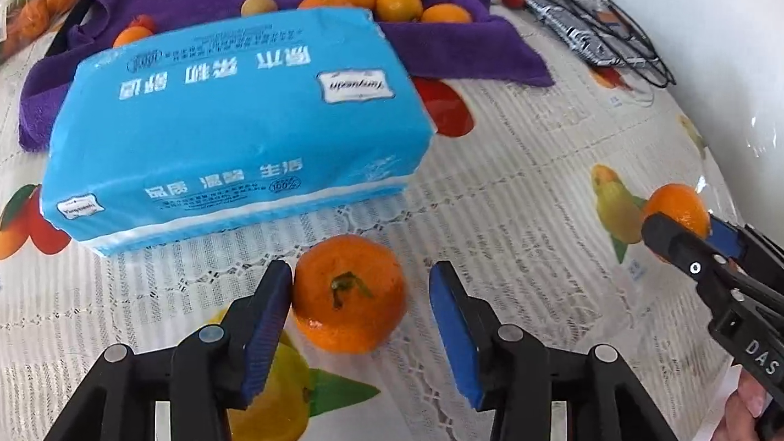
Using only one horizontal arrow key, which one, right or left, walks a crosshair from the small orange located at (350,296) onto the tissue pack? left
Suppose a straight sweep across the picture passes the tissue pack and then the small orange located at (350,296). Does it end on the left or right side? right
